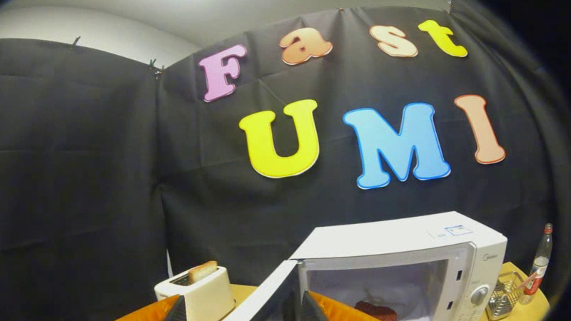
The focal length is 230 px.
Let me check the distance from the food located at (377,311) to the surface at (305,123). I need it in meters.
0.709
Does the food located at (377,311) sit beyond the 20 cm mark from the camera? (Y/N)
Y.
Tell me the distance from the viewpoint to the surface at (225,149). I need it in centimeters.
92.8
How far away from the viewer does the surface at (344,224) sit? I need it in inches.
28.9
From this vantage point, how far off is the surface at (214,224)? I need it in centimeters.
87.1
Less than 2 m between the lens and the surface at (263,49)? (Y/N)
Y.
